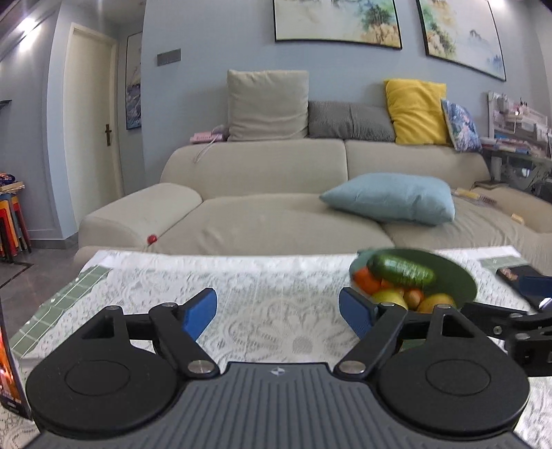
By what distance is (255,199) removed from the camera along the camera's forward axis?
3.499ft

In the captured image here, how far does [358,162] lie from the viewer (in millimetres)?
1261

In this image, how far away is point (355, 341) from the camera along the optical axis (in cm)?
32.6

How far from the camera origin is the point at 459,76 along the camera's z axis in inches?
46.68

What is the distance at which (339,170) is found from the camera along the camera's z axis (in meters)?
1.257

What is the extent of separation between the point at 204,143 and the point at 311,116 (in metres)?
0.609

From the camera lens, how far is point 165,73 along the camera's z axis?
1312 mm

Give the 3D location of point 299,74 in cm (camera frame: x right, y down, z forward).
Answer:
(12.6, -86.5, 124.0)

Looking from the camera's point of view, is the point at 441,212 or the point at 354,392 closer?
the point at 354,392

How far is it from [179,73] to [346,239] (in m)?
1.436

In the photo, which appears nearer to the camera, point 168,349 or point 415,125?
point 168,349

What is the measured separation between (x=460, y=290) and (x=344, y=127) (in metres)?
1.151

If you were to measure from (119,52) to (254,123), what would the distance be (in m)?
2.446

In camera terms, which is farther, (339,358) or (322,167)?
(322,167)

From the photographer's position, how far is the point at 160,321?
0.083 metres

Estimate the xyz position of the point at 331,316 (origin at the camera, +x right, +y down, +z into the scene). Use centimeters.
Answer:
(8.6, 13.4, 38.5)

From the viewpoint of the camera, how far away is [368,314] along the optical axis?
0.334 feet
